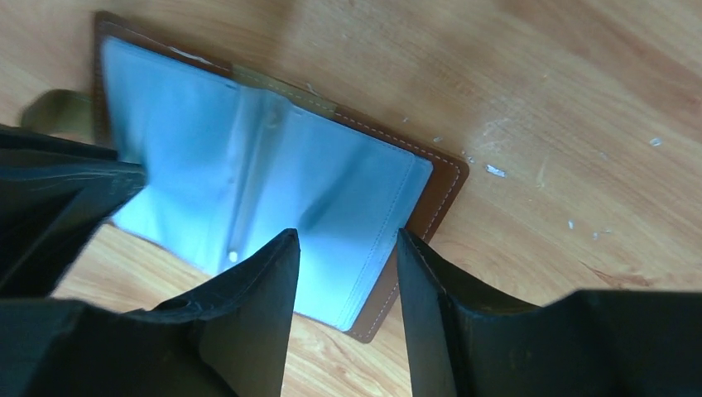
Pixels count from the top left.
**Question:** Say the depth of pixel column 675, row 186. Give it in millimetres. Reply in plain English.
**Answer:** The depth of pixel column 675, row 186 is 130 millimetres.

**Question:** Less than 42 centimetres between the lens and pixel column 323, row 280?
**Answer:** Yes

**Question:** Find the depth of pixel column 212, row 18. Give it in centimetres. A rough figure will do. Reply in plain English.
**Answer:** Measured from the camera, pixel column 212, row 18 is 14 centimetres away.

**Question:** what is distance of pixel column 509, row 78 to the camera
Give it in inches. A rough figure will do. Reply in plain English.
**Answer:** The camera sees pixel column 509, row 78 at a depth of 5 inches.

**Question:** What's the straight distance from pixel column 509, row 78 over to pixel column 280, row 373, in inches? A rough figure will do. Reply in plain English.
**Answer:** The straight-line distance between pixel column 509, row 78 and pixel column 280, row 373 is 5 inches.

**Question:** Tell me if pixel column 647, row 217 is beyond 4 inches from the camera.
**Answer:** Yes

